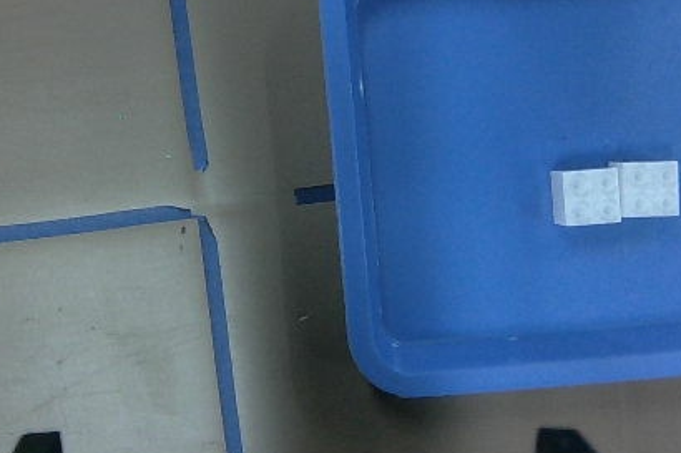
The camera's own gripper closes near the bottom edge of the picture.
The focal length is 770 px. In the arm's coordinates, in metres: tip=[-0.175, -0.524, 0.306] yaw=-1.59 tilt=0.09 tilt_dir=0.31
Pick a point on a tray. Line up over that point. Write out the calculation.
Tray: at (502, 52)
Where the gripper would land: (279, 245)
Error right in the image ≈ 0.136 m
Error up in the image ≈ 0.117 m
Image right, in the arm's axes = (cos(yaw), sin(yaw)) = (cos(-1.59), sin(-1.59)) = (-0.019, -1.000)
Image up, in the arm's axes = (-sin(yaw), cos(yaw)) = (1.000, -0.019)
Move = error right × image right + error up × image up = 0.136 × (-0.019, -1.000) + 0.117 × (1.000, -0.019) = (0.114, -0.138) m
Goal = tip + move = (-0.175, -0.524) + (0.114, -0.138) = (-0.061, -0.662) m
Length of the move = √(0.114² + (-0.138)²) = 0.179 m
Lined up already (within 0.02 m)? 0.179 ≥ 0.02, so no
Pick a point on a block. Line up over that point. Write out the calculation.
Block: at (583, 193)
Where the gripper would land: (279, 245)
Error right in the image ≈ 0.176 m
Error up in the image ≈ 0.032 m
Image right, in the arm's axes = (cos(yaw), sin(yaw)) = (cos(-1.59), sin(-1.59)) = (-0.019, -1.000)
Image up, in the arm's axes = (-sin(yaw), cos(yaw)) = (1.000, -0.019)
Move = error right × image right + error up × image up = 0.176 × (-0.019, -1.000) + 0.032 × (1.000, -0.019) = (0.029, -0.177) m
Goal = tip + move = (-0.175, -0.524) + (0.029, -0.177) = (-0.146, -0.701) m
Length of the move = √(0.029² + (-0.177)²) = 0.179 m
Lined up already (within 0.02 m)? 0.179 ≥ 0.02, so no
